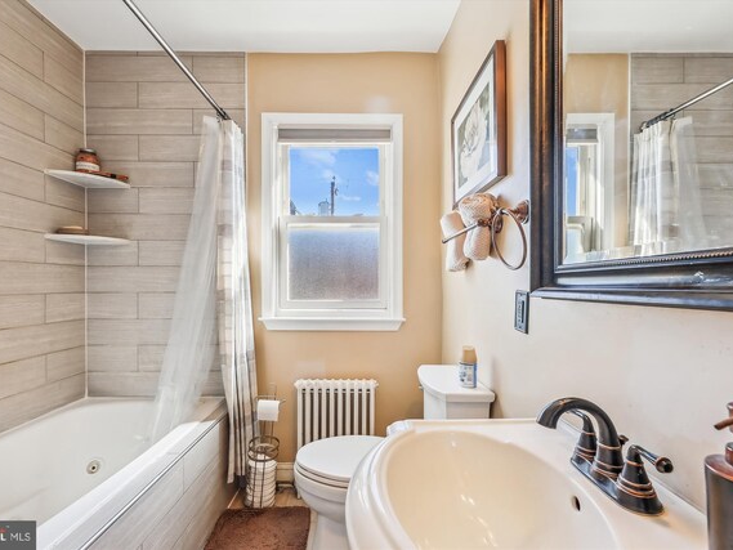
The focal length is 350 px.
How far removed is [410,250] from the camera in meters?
2.03

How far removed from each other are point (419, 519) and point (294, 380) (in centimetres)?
142

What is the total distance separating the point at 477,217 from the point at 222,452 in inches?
64.4

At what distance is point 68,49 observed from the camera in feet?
6.05

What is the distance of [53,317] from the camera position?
1721 mm

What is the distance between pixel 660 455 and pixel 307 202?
188 centimetres

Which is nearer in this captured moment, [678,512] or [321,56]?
[678,512]

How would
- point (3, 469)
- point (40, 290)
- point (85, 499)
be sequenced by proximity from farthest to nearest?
point (40, 290)
point (3, 469)
point (85, 499)

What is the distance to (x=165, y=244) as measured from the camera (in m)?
1.96

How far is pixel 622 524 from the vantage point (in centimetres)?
50

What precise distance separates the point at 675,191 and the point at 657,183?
0.04 metres

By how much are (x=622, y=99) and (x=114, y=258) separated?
232 cm

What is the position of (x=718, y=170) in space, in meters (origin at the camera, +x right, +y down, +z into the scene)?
(0.50, -0.15, 0.51)

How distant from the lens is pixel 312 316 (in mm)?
2039

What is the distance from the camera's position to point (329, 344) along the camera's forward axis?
1.99 m

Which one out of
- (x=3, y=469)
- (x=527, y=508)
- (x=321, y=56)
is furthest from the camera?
(x=321, y=56)

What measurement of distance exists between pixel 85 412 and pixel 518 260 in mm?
2209

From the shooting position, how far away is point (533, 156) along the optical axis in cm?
95

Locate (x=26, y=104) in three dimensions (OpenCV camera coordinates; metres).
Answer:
(-1.59, -0.79, 1.58)

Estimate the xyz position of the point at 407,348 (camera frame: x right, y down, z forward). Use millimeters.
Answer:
(236, 424, 2007)

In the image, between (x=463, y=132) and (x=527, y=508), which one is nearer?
(x=527, y=508)

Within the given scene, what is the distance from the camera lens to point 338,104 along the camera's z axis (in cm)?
201
